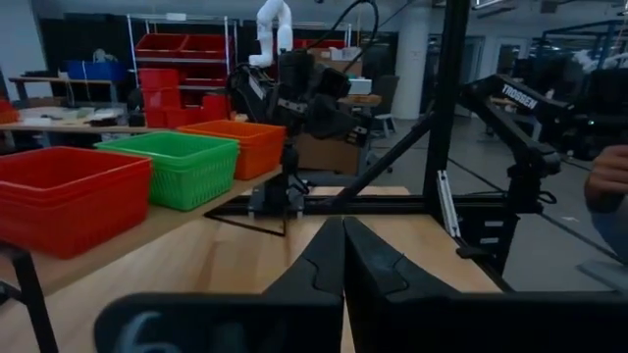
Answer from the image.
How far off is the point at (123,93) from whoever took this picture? About 391.6 centimeters
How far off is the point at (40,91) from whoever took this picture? About 386.7 centimeters
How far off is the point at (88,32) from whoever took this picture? About 399.4 centimeters
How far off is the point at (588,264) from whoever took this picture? About 217.0 centimeters
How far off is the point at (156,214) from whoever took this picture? About 38.1 centimeters
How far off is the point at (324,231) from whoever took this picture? About 9.1 centimeters
